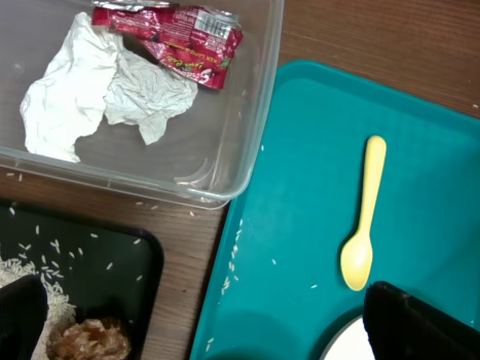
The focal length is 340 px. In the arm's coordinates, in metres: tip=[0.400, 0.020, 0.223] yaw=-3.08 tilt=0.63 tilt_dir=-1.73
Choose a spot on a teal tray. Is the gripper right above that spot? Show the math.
Teal tray: at (284, 308)
Where the gripper would land: (167, 247)
Error right in the image ≈ 0.115 m
Error up in the image ≈ -0.057 m
Image right, in the arm's axes = (cos(yaw), sin(yaw)) = (cos(-3.08), sin(-3.08)) = (-0.998, -0.062)
Image up, in the arm's axes = (-sin(yaw), cos(yaw)) = (0.062, -0.998)
Move = error right · image right + error up · image up = 0.115 · (-0.998, -0.062) + (-0.057) · (0.062, -0.998) = (-0.118, 0.050) m
New position = tip + move = (0.400, 0.020) + (-0.118, 0.050) = (0.282, 0.070) m
Distance to move = √((-0.118)² + 0.050²) = 0.128 m
Lined up (within 0.02 m)? 0.128 ≥ 0.02, so no
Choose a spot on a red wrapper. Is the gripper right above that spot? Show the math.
Red wrapper: at (190, 35)
Where the gripper would land: (167, 247)
Error right in the image ≈ 0.015 m
Error up in the image ≈ 0.198 m
Image right, in the arm's axes = (cos(yaw), sin(yaw)) = (cos(-3.08), sin(-3.08)) = (-0.998, -0.062)
Image up, in the arm's axes = (-sin(yaw), cos(yaw)) = (0.062, -0.998)
Move = error right · image right + error up · image up = 0.015 · (-0.998, -0.062) + 0.198 · (0.062, -0.998) = (-0.003, -0.199) m
New position = tip + move = (0.400, 0.020) + (-0.003, -0.199) = (0.397, -0.179) m
Distance to move = √((-0.003)² + (-0.199)²) = 0.199 m
Lined up (within 0.02 m)? 0.199 ≥ 0.02, so no
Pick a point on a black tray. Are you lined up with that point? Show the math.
Black tray: at (106, 292)
Where the gripper would land: (167, 247)
Error right in the image ≈ -0.055 m
Error up in the image ≈ -0.041 m
Image right, in the arm's axes = (cos(yaw), sin(yaw)) = (cos(-3.08), sin(-3.08)) = (-0.998, -0.062)
Image up, in the arm's axes = (-sin(yaw), cos(yaw)) = (0.062, -0.998)
Move = error right · image right + error up · image up = -0.055 · (-0.998, -0.062) + (-0.041) · (0.062, -0.998) = (0.052, 0.044) m
New position = tip + move = (0.400, 0.020) + (0.052, 0.044) = (0.452, 0.064) m
Distance to move = √(0.052² + 0.044²) = 0.068 m
Lined up (within 0.02 m)? 0.068 ≥ 0.02, so no
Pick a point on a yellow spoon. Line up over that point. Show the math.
Yellow spoon: at (357, 250)
Where the gripper would land: (167, 247)
Error right in the image ≈ 0.186 m
Error up in the image ≈ -0.002 m
Image right, in the arm's axes = (cos(yaw), sin(yaw)) = (cos(-3.08), sin(-3.08)) = (-0.998, -0.062)
Image up, in the arm's axes = (-sin(yaw), cos(yaw)) = (0.062, -0.998)
Move = error right · image right + error up · image up = 0.186 · (-0.998, -0.062) + (-0.002) · (0.062, -0.998) = (-0.186, -0.010) m
New position = tip + move = (0.400, 0.020) + (-0.186, -0.010) = (0.214, 0.010) m
Distance to move = √((-0.186)² + (-0.010)²) = 0.186 m
Lined up before moving (within 0.02 m)? 0.186 ≥ 0.02, so no
